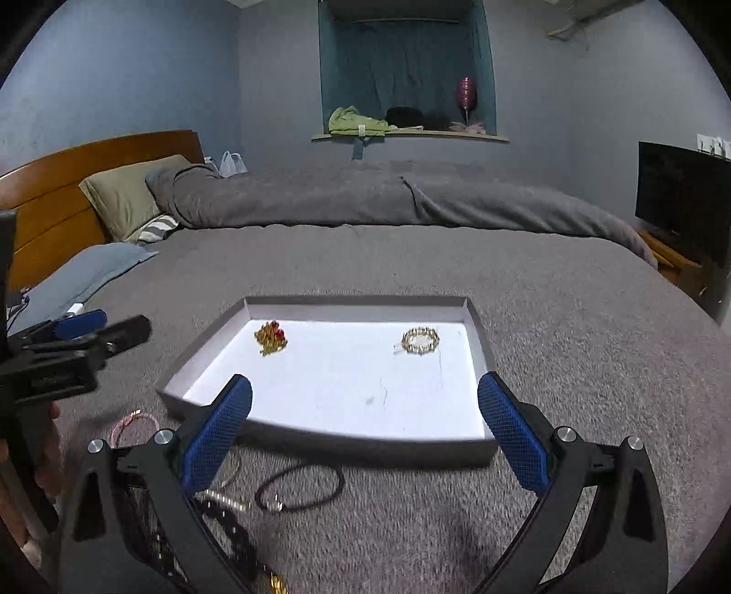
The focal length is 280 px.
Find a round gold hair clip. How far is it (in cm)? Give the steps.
Position in the image: (412, 343)
Opposite edges: (401, 341), (439, 341)
Span in pixels = 439 - 401 = 38 px
Physical span ~ 4.1 cm
Depth = focal length * physical span / span in pixels = 280 * 4.1 / 38 = 30.2 cm
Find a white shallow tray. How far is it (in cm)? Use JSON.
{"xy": [343, 390], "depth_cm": 24.7}
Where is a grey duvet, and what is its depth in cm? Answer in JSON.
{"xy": [595, 339], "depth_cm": 25.6}
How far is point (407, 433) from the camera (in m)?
0.197
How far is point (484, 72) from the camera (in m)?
1.636
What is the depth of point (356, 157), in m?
2.110
